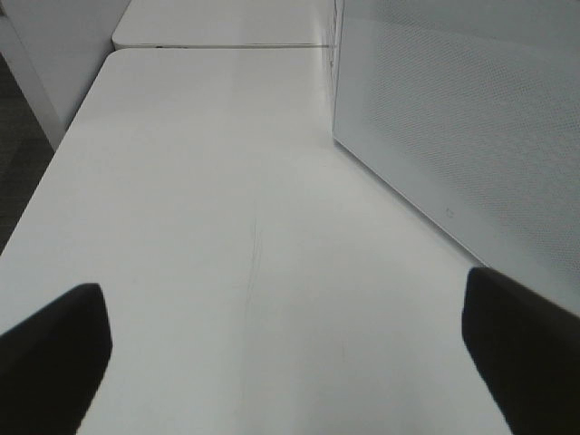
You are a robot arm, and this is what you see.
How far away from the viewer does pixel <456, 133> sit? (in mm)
Somewhere near 382 mm.
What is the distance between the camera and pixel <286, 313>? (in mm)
Roughly 405 mm.
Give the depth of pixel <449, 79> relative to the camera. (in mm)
I'd say 363 mm.
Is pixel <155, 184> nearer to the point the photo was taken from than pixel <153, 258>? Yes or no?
No
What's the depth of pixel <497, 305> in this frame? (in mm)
Maybe 104 mm.
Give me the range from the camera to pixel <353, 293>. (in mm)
I'd say 417 mm.
